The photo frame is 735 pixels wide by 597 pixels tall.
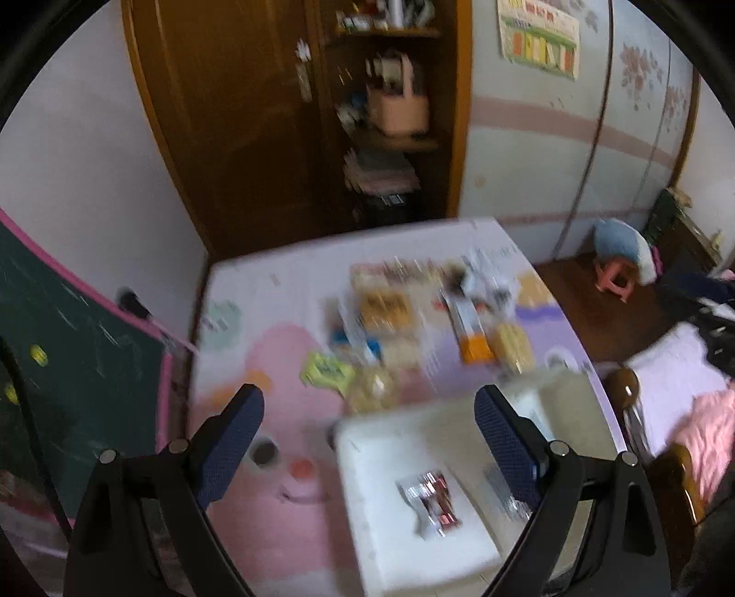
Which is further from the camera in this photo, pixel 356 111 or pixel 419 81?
pixel 356 111

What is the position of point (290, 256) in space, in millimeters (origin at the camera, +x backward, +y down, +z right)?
(-567, -114, -157)

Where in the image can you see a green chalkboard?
(69, 349)

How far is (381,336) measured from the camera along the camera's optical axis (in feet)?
1.293

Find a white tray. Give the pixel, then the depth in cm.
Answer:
(391,542), 25.4 cm

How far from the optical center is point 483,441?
321 mm

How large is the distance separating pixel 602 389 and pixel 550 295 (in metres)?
0.206

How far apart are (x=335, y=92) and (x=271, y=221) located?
83.7cm

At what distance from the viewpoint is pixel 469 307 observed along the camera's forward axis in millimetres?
432

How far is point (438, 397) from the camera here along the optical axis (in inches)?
14.48

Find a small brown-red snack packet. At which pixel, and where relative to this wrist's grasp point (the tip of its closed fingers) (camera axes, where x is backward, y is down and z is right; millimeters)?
(432, 503), offset (-143, 194, 80)

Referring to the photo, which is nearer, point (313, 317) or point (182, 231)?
point (313, 317)

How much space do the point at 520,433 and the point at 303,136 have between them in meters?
1.505

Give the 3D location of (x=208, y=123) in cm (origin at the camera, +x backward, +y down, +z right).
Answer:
(-100.3, -92.6, -77.6)

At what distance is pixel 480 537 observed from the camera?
0.243 metres

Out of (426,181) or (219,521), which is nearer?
(219,521)

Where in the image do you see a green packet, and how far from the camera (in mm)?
(327,371), 390 mm

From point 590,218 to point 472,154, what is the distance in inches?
38.52

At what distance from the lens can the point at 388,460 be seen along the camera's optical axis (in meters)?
0.320

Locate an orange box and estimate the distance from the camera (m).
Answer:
(473, 340), 0.395 m

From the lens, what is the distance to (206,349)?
44.3 cm

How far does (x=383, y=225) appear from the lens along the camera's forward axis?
4.147 ft
